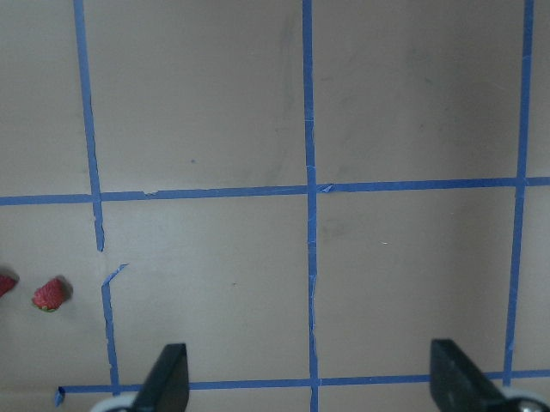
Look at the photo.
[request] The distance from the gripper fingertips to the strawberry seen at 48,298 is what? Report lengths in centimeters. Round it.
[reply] It's 39 cm.
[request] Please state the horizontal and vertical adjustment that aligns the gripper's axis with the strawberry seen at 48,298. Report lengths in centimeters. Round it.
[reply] Move the gripper 27 cm left and 7 cm down.
